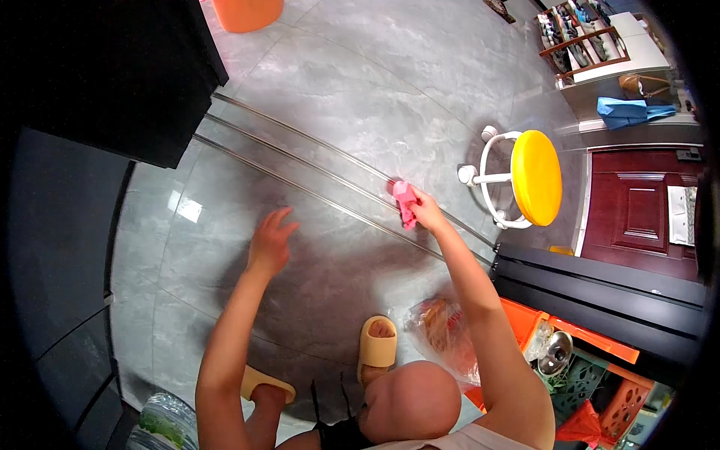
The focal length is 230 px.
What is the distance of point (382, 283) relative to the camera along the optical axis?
1.957ft

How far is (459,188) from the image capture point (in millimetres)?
632

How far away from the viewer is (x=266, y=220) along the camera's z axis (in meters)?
0.403

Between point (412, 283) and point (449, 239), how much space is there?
0.217 meters

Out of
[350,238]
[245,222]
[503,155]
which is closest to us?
[245,222]

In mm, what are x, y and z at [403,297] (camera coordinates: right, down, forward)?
(120, 194, 614)

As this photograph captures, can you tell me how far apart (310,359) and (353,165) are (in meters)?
0.524

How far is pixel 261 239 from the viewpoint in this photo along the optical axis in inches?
15.13

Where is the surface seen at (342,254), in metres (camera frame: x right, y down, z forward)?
(-0.043, 0.067, 0.559)

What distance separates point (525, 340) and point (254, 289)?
2.111ft

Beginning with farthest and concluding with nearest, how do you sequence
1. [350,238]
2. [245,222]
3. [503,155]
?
1. [503,155]
2. [350,238]
3. [245,222]

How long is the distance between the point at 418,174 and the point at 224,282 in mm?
576

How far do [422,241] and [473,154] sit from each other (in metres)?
0.322

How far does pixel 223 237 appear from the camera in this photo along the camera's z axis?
474mm

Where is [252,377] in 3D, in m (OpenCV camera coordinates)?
(-0.275, 0.385, 0.449)

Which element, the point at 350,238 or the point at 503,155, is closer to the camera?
the point at 350,238

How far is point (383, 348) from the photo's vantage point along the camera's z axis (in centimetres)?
54.6

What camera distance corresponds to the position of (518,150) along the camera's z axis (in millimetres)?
444

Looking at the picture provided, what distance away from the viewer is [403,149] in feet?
1.879

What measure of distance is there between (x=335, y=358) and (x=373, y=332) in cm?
13.8

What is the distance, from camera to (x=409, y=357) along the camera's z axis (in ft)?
2.112
